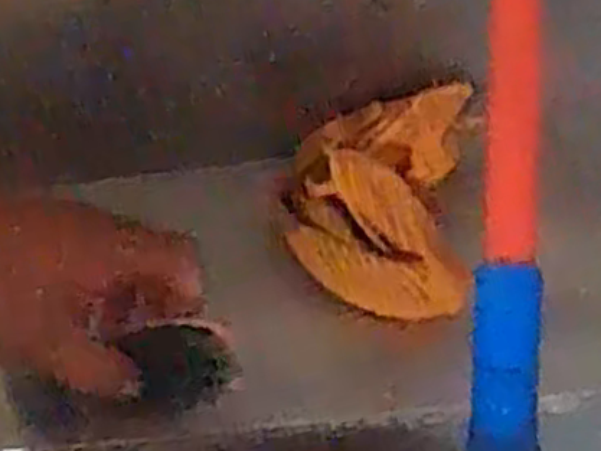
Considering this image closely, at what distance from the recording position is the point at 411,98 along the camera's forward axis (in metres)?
0.644

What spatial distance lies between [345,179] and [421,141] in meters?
0.053

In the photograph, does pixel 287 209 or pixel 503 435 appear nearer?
pixel 503 435

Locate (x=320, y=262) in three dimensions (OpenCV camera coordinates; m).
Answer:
(0.013, 0.024, 0.638)

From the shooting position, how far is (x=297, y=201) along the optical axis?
64.2 cm

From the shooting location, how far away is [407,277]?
626 mm

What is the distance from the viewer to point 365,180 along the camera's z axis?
633 mm

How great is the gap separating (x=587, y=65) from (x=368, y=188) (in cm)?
17.8

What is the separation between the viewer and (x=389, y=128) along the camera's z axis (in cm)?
63.6

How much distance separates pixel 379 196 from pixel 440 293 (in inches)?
2.80

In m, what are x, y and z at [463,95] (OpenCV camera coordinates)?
(0.102, -0.081, 0.630)

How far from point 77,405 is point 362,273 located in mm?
213

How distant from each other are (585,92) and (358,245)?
19.7cm

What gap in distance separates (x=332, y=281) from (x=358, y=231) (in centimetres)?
3.6

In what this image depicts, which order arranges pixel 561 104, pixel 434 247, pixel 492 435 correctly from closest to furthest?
pixel 492 435 → pixel 434 247 → pixel 561 104

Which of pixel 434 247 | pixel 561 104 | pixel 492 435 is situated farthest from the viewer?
pixel 561 104

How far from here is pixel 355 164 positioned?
0.635m

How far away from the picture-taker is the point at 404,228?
0.625 meters

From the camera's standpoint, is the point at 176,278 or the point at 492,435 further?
the point at 176,278

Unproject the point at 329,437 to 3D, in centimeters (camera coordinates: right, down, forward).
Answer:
(1.9, 14.1, 66.4)

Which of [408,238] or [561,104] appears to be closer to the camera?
[408,238]

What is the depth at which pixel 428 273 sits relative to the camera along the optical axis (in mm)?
622

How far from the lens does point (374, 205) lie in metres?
0.630
